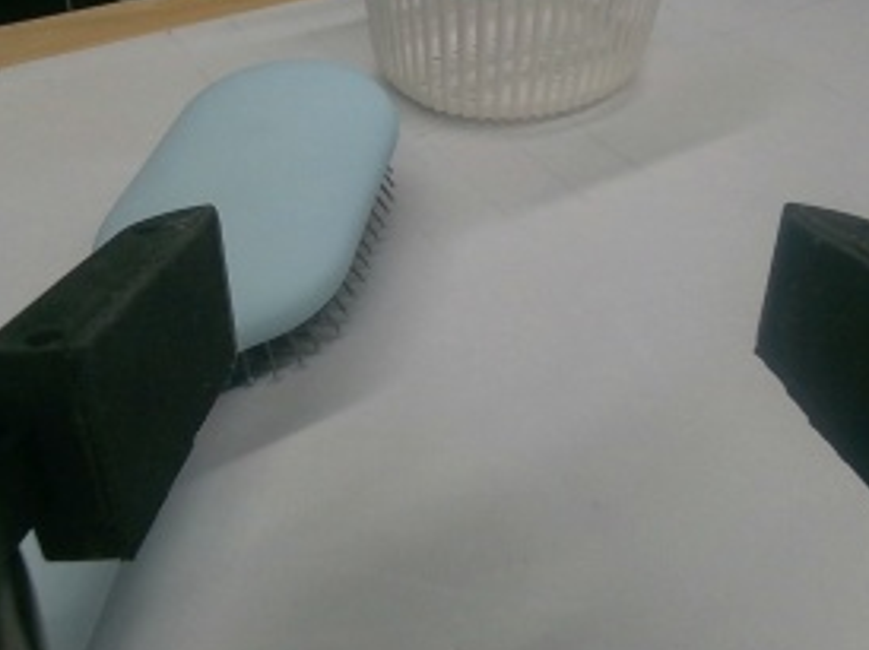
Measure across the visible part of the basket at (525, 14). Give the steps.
Actual size ≈ 12.0 cm
Opposite edges: (369, 14), (654, 14)
Size in the image = 654 - 369 = 285 px
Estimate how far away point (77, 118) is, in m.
0.287
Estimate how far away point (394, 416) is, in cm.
18.8
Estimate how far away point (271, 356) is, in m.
0.201
